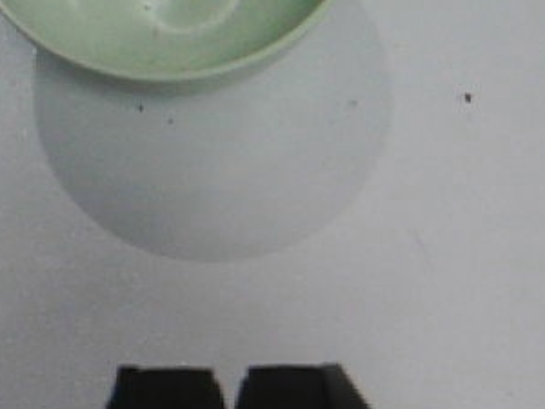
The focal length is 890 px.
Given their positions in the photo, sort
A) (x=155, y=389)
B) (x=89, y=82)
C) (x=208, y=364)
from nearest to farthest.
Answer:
1. (x=155, y=389)
2. (x=208, y=364)
3. (x=89, y=82)

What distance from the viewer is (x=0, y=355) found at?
309mm

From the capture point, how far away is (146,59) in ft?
1.13

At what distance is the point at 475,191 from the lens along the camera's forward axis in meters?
0.34

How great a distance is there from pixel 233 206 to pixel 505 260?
100mm

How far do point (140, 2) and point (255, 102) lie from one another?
62 millimetres

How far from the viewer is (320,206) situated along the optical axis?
0.33 meters

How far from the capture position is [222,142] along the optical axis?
33.8 cm

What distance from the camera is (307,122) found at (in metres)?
0.34

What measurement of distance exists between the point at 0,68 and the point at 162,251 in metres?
0.10

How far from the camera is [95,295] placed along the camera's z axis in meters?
0.32

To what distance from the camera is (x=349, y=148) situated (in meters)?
0.34

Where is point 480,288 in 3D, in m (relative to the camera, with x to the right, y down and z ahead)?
(0.074, 0.030, 0.327)

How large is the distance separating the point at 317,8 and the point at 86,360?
144 millimetres

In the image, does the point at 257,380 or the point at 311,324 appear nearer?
the point at 257,380

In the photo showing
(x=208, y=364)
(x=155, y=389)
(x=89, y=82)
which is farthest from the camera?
(x=89, y=82)

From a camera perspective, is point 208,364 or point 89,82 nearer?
point 208,364

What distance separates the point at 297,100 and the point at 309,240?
0.06 meters

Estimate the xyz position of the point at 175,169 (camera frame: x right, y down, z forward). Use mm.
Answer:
(-36, -13, 333)

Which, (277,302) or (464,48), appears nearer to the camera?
(277,302)

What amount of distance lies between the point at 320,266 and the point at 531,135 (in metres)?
0.10

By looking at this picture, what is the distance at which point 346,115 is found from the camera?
34.4 cm

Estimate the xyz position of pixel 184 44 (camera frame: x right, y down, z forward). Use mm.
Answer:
(-35, -63, 348)
